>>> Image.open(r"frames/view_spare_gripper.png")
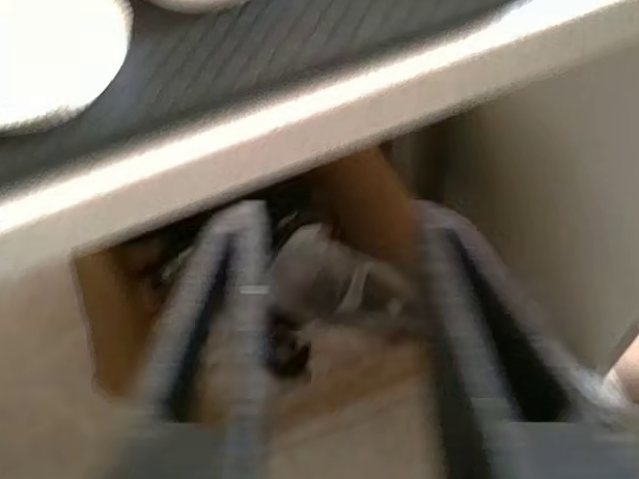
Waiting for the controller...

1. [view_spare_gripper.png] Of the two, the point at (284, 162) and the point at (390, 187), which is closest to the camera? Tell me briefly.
Pretty sure it's the point at (284, 162).
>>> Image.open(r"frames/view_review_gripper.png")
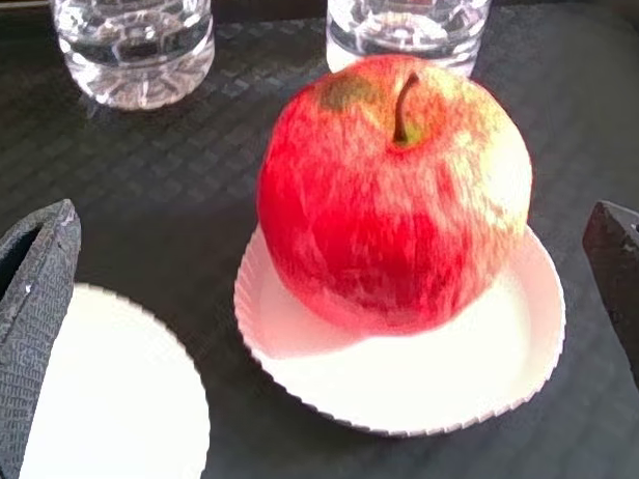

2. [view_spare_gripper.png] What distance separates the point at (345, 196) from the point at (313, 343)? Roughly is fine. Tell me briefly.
That's roughly 23 cm.
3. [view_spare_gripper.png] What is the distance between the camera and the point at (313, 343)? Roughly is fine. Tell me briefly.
It's roughly 104 cm from the lens.
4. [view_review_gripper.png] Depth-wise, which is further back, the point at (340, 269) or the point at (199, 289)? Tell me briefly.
The point at (199, 289) is further away.
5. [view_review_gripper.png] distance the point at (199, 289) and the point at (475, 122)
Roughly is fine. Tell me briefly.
Looks like 11 cm.
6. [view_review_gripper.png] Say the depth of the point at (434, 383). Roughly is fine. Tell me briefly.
It's roughly 20 cm from the lens.
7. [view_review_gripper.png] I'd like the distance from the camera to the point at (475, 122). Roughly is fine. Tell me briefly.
Looks like 18 cm.
